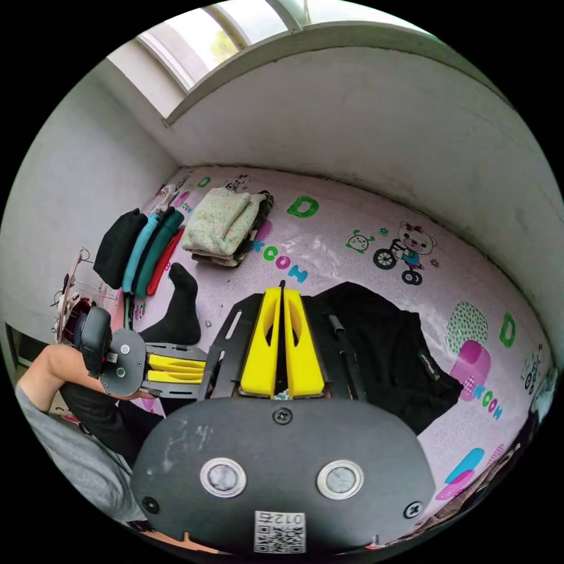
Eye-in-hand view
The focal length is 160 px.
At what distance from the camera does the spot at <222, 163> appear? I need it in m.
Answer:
0.688 meters
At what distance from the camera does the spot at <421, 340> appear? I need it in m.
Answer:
0.219 meters
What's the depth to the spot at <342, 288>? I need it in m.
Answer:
0.298 meters
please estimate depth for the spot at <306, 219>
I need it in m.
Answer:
0.394 meters
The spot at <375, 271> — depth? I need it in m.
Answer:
0.297 meters
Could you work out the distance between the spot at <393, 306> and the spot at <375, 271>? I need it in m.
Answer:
0.080 meters
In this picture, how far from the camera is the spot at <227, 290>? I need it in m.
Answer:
0.401 meters
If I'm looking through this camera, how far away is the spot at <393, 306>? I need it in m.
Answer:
0.254 meters
